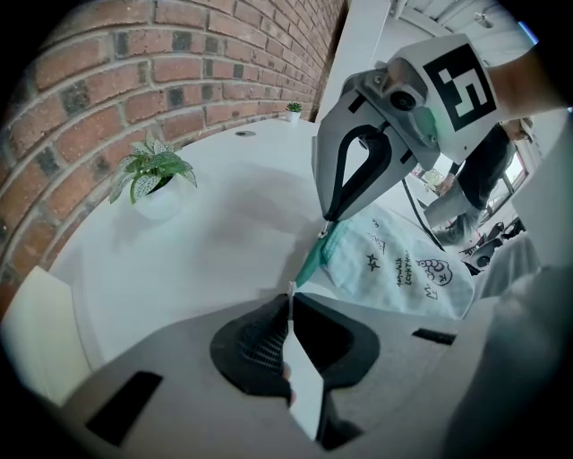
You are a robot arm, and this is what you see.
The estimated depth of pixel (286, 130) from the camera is forty-one centimetres.
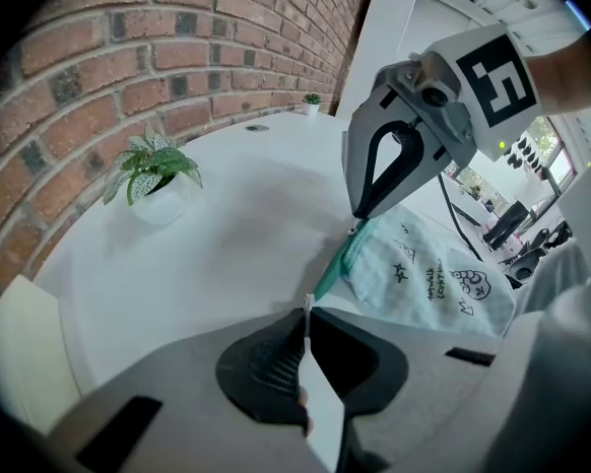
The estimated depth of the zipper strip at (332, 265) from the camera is twelve centimetres.
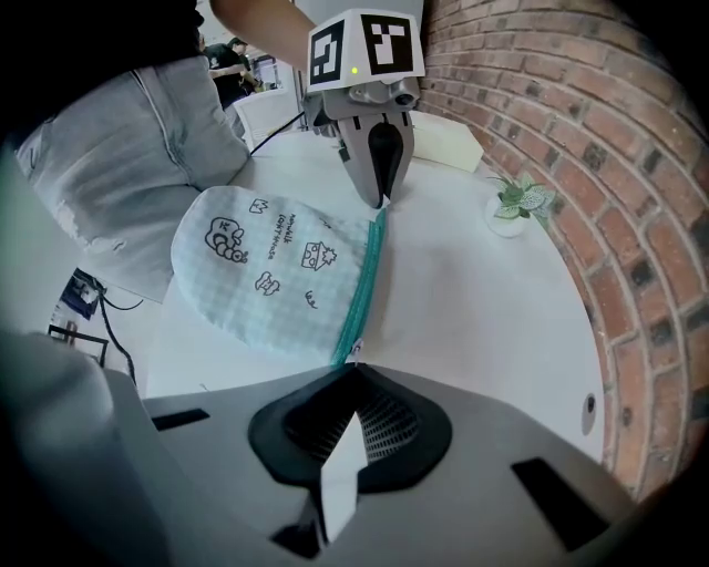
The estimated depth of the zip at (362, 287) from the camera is thirteen centimetres.
